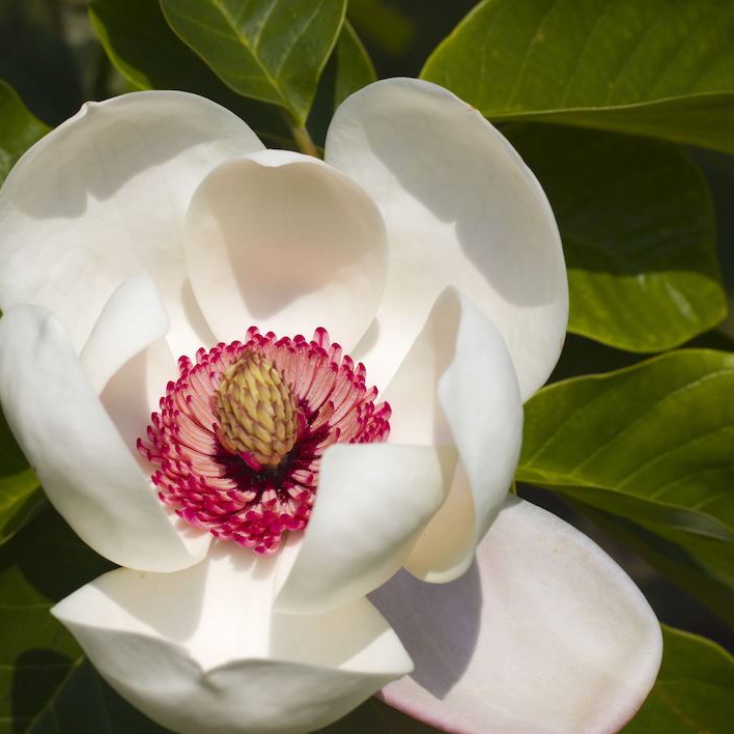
I'm curious how wide the flower center at 256,432 is. -> approx. 1.4in
width of the yellow-green pistil cone? -> approx. 0.4in
How far does the flower center at 256,432 lie from the point of view of this shot? -> approx. 8.5in
Tell me how far into the scene the yellow-green pistil cone sits, measured from the camera. -> approx. 8.4in
